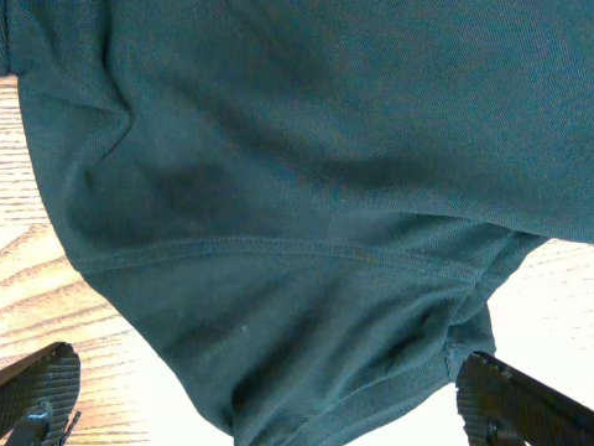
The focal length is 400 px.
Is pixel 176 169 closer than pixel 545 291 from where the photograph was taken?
Yes

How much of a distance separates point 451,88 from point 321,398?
0.526 feet

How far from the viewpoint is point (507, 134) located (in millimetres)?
179

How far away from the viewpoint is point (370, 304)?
0.199 meters

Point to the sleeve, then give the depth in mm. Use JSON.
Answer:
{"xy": [282, 248], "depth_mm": 186}

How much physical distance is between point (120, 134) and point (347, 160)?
96 mm

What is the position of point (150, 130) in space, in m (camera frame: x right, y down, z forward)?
(-0.062, -0.039, 0.165)

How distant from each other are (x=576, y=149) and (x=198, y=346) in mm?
196

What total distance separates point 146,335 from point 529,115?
0.662ft

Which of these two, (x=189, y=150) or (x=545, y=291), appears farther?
(x=545, y=291)

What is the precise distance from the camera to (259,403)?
202 millimetres

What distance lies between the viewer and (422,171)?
0.177 metres

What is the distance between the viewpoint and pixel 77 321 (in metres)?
0.191

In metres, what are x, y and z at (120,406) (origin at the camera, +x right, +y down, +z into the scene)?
(-0.095, 0.099, 0.209)

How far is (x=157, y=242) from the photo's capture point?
0.583 ft

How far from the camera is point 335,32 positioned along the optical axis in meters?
0.160

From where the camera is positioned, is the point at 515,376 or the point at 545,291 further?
the point at 545,291

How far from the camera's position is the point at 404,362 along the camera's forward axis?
0.661ft
